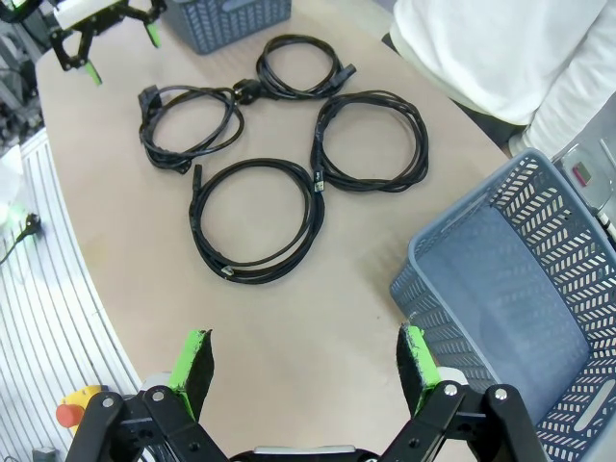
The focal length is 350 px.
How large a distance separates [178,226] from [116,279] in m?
0.11

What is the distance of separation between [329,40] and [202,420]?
2.024 feet

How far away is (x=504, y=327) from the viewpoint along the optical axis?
38.1 centimetres

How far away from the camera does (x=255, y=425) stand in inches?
13.65

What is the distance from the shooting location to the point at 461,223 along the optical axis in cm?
41.5

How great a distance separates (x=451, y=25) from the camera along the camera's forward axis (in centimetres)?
44.3

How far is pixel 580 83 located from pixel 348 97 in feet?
1.17

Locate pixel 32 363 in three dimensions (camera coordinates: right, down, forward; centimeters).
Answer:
(-52.8, 23.7, 48.3)

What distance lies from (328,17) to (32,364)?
88.1cm

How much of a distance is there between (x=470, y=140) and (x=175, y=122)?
17.75 inches

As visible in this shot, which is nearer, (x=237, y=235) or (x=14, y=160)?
(x=237, y=235)

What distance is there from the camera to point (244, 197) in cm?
44.0

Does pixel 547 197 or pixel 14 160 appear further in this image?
pixel 14 160

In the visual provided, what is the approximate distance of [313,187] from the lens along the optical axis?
0.43m

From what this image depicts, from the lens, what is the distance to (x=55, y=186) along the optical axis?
60.6 cm

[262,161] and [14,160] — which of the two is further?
[14,160]

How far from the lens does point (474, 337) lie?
14.89 inches

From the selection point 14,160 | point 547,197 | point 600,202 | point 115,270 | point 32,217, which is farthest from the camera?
point 600,202

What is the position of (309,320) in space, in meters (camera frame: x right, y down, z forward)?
(0.001, 0.092, 0.389)

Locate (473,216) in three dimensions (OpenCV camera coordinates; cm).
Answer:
(22.1, -3.1, 43.0)

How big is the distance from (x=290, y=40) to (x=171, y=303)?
18.37 inches

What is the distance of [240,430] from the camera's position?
0.34 m

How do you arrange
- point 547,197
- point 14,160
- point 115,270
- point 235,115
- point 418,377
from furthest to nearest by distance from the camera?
point 14,160 > point 235,115 > point 115,270 > point 547,197 > point 418,377
